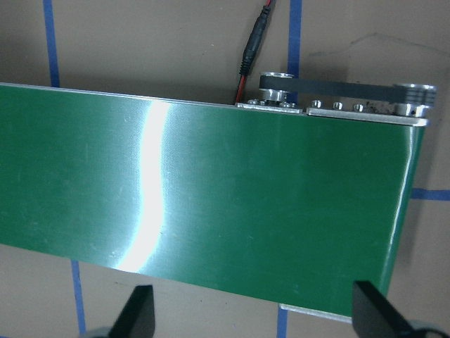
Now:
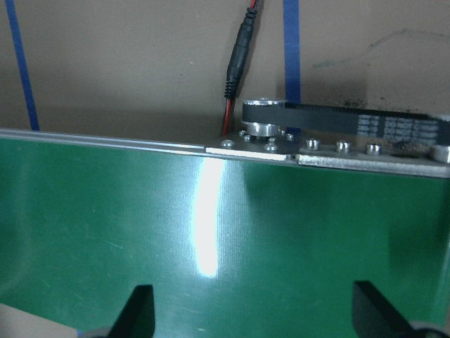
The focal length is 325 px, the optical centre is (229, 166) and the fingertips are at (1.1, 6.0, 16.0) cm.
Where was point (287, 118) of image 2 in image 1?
[297, 86]
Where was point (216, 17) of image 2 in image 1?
[237, 11]
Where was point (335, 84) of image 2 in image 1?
[325, 69]
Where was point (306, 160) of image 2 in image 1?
[314, 112]
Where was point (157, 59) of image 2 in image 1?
[182, 40]
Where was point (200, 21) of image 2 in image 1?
[222, 12]
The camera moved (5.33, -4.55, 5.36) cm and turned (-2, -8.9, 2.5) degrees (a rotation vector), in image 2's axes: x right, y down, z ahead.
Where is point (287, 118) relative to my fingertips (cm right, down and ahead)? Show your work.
Same point in image 1: (297, 86)
Lens distortion: small
Without the rotation = (297, 86) rotated by (2, 8.9, -2.5) degrees = (349, 66)
Shift in x = 349 − 287 = 62 px
Pixels from centre = 349 − 229 = 120 px
Depth = (focal length × move right − pixels from centre × move ahead) ÷ shift = (325 × 5.33 − 120 × 5.36) ÷ 62 = (1732.25 − 643.2) ÷ 62 = 1089.05 ÷ 62 = 17.6 cm
Right of the camera = (x − centre x) × depth ÷ focal length = (287 − 229) × 17.6 ÷ 325 = 3.1 cm
Down from the camera = (y − centre y) × depth ÷ focal length = (118 − 166) × 17.6 ÷ 325 = -2.6 cm
From the fingertips = (right, down, depth) − fingertips = (3.1, -2.6, 17.6) − (1.1, 6.0, 16.0) = (2.0, -8.6, 1.6) cm
Between the fingers? no
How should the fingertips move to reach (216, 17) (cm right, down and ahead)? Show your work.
Same point in image 1: (237, 11)
Lens distortion: small
Without the rotation = (237, 11) rotated by (2, 8.9, -2.5) degrees = (281, -7)
Shift in x = 281 − 216 = 65 px
Pixels from centre = 281 − 229 = 52 px
Depth = (focal length × move right − pixels from centre × move ahead) ÷ shift = (325 × 5.33 − 52 × 5.36) ÷ 65 = (1732.25 − 278.72) ÷ 65 = 1453.53 ÷ 65 = 22.4 cm
Right of the camera = (x − centre x) × depth ÷ focal length = (216 − 229) × 22.4 ÷ 325 = -0.9 cm
Down from the camera = (y − centre y) × depth ÷ focal length = (17 − 166) × 22.4 ÷ 325 = -10.3 cm
From the fingertips = (right, down, depth) − fingertips = (-0.9, -10.3, 22.4) − (1.1, 6.0, 16.0) = (-2.0, -16.3, 6.4) cm
Between the fingers? no
